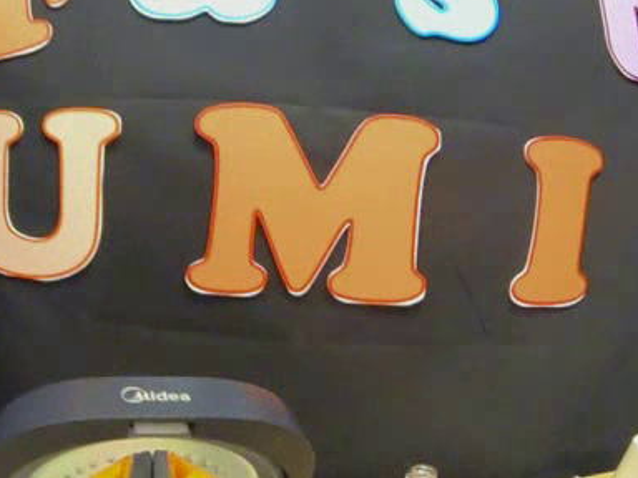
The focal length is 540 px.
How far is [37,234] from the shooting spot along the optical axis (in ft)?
2.223

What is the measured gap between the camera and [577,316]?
2.752 feet

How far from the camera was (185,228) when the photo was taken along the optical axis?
0.710 m

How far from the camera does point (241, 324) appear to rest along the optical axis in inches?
29.25

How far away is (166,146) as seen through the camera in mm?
692

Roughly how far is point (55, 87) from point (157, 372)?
0.500m

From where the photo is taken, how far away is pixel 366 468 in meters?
0.813

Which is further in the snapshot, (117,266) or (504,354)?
(504,354)

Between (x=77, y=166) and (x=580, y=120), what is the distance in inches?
31.76

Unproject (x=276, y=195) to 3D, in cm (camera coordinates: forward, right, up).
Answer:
(72.3, -5.7, 6.8)

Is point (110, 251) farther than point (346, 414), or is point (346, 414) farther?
point (346, 414)

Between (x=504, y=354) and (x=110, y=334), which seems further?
(x=504, y=354)

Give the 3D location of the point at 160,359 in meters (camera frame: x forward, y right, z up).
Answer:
(0.729, -0.223, -0.202)

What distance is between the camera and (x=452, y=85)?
0.761 metres

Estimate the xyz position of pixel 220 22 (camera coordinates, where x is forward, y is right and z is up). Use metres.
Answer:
(0.688, -0.122, 0.349)

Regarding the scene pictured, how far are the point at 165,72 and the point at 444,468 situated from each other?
848 mm

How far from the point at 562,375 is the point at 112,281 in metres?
0.777

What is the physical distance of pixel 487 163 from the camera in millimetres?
783

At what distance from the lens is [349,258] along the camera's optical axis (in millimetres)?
759

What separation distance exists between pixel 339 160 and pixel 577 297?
0.492 m

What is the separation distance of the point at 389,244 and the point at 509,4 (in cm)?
49.4
